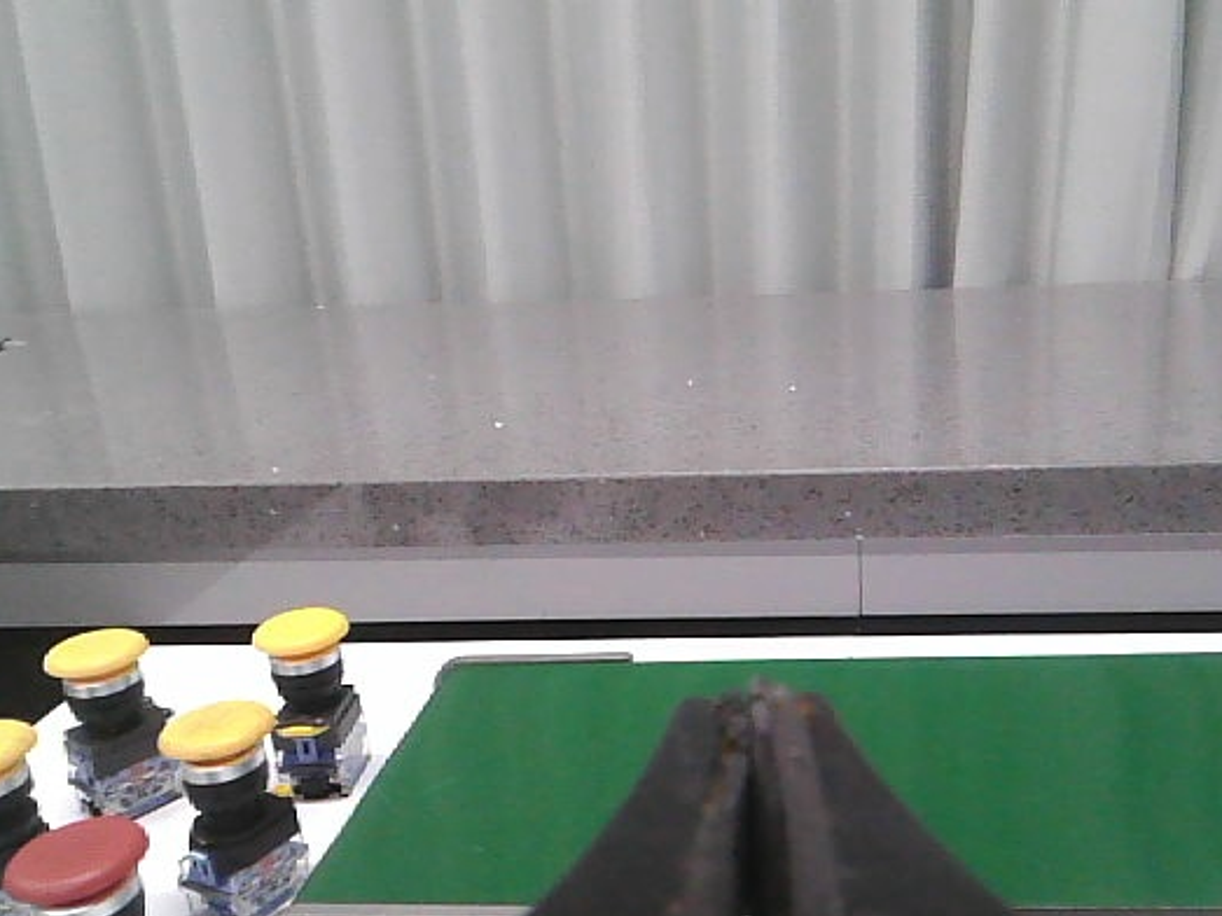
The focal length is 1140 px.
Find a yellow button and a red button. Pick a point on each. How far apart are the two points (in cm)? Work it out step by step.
Yellow button: pixel (213, 734), depth ≈ 40.6 cm
Red button: pixel (78, 863), depth ≈ 33.6 cm
Offset across the image ≈ 2.4 cm
Depth offset = 40.6 - 33.6 = 7.0 cm
Distance = sqrt(offset across the image^2 + depth offset^2) = sqrt(2.4^2 + 7.0^2) = 7.4 cm
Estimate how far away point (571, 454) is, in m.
0.645
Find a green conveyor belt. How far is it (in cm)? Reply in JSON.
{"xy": [1101, 781], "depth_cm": 36.3}
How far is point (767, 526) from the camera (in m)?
0.611
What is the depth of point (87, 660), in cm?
47.0
